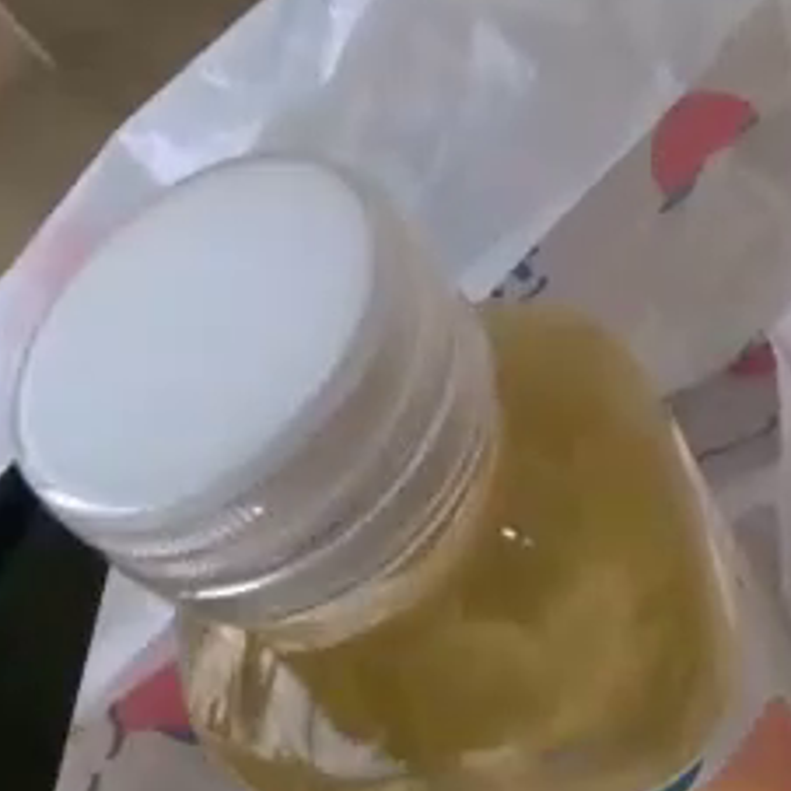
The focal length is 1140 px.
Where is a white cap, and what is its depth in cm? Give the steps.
Pixel: (253, 390)
Edge pixels: (114, 555), (402, 226)
Size in pixels = sqrt((402 - 114)^2 + (555 - 226)^2) = 437 px
Actual size ≈ 3.7 cm
Distance from the camera = focal length * actual size / size in pixels = 1140 * 3.7 / 437 = 9.7 cm
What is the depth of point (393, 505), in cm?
10.0
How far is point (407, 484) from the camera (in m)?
0.10
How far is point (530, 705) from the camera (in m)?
0.12
